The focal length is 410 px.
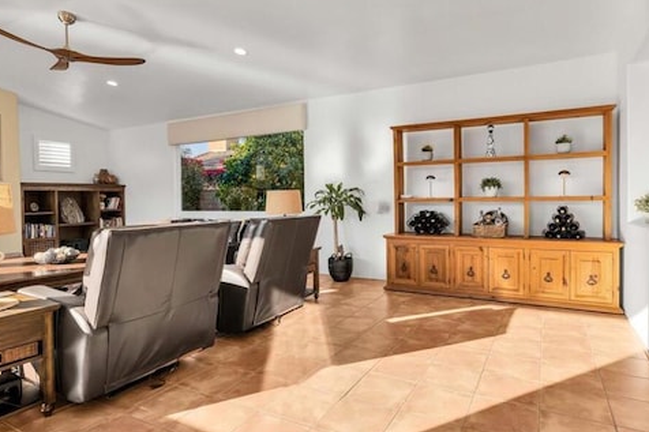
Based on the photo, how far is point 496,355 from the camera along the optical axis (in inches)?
115

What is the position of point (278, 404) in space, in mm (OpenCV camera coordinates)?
(-250, 1056, 2359)

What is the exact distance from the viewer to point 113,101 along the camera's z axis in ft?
21.9

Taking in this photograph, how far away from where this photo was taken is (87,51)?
16.3ft

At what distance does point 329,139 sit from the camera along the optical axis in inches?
231

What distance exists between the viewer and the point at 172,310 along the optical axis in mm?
2681

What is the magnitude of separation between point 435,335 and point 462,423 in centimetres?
128

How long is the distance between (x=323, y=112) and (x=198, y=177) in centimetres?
273

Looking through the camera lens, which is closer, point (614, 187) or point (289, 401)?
point (289, 401)

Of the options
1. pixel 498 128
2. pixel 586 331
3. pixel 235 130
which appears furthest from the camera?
pixel 235 130

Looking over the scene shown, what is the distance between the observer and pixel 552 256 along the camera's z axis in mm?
3993

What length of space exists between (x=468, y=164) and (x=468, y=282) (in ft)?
4.70

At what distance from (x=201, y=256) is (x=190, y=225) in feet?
0.83

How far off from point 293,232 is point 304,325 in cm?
85

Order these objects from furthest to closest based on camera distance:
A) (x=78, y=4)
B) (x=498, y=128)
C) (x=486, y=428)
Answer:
(x=498, y=128), (x=78, y=4), (x=486, y=428)

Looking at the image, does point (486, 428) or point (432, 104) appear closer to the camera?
point (486, 428)

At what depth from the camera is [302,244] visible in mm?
3827

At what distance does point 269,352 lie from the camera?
10.3 ft

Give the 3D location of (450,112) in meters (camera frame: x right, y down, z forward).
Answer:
(1.55, -1.27, 4.98)

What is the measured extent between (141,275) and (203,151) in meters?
5.14

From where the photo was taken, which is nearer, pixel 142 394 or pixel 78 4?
pixel 142 394

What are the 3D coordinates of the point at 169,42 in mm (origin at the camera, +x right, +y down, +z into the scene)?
(-1669, -1885, 4612)

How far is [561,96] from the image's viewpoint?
4326 millimetres
